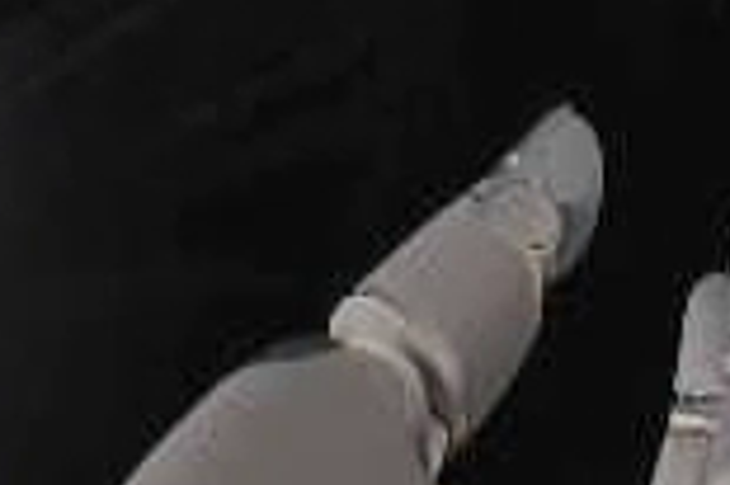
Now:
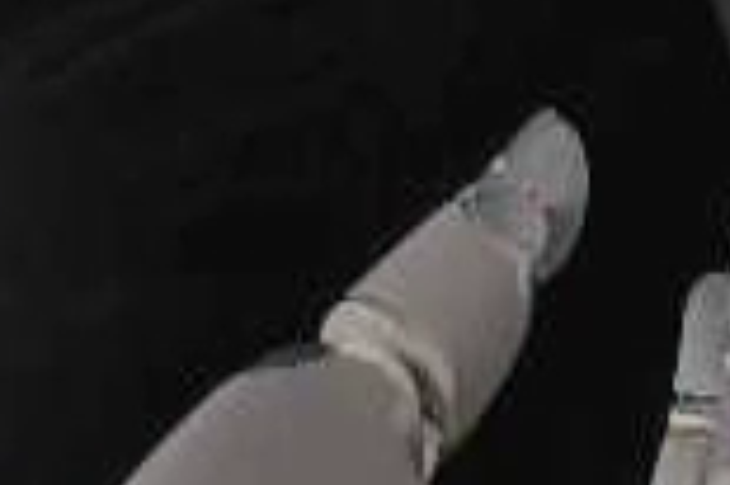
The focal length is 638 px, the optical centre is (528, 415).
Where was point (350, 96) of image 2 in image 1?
[355, 63]
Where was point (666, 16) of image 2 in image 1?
out of view
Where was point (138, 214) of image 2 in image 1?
[147, 194]
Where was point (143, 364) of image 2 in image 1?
[157, 342]
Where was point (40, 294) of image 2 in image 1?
[52, 280]
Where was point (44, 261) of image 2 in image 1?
[55, 247]
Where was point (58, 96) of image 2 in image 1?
[64, 85]
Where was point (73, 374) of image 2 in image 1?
[87, 356]
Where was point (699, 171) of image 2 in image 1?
[709, 118]
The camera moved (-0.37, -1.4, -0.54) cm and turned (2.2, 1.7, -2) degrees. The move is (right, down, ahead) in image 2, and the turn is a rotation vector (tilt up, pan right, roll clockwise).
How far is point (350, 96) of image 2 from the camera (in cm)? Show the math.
In image 1: (355, 63)
Lens distortion: too large to triangulate
Estimated depth ~ 90.1 cm
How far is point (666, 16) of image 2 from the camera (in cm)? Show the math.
In image 1: out of view, so can't triangulate
Estimated depth ~ 87.1 cm
